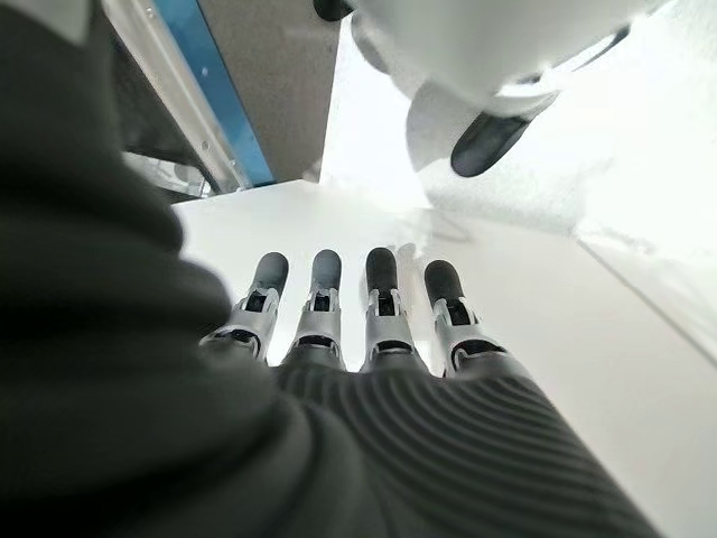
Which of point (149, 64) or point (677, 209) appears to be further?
point (677, 209)

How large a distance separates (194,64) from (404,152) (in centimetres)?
33.4

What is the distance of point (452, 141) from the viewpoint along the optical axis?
50.6 centimetres

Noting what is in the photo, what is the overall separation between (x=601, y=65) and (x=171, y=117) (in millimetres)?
536

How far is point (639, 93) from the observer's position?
0.428m

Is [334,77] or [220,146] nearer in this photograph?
[220,146]

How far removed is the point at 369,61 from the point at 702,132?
45.4 cm

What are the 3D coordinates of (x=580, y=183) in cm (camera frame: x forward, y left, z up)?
(49.7, -37.6, 13.1)

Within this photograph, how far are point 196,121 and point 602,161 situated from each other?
0.545m

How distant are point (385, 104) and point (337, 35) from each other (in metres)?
0.118

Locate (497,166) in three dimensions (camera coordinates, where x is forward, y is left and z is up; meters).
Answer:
(0.518, -0.261, 0.162)

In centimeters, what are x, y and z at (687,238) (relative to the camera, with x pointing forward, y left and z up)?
(47.1, -51.9, 4.6)

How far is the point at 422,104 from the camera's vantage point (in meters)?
0.496

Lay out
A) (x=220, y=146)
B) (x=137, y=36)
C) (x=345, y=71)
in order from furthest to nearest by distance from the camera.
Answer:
(x=345, y=71) > (x=220, y=146) > (x=137, y=36)

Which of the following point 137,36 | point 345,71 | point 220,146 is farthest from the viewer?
point 345,71

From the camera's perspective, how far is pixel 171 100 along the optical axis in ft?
0.998

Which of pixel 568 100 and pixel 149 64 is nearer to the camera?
pixel 149 64

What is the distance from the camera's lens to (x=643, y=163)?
457mm

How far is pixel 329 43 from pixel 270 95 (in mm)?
121

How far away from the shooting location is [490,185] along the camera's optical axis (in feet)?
1.748

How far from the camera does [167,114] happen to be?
0.312 meters

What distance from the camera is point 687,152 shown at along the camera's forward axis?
0.432m

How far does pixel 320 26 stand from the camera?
47.9 centimetres
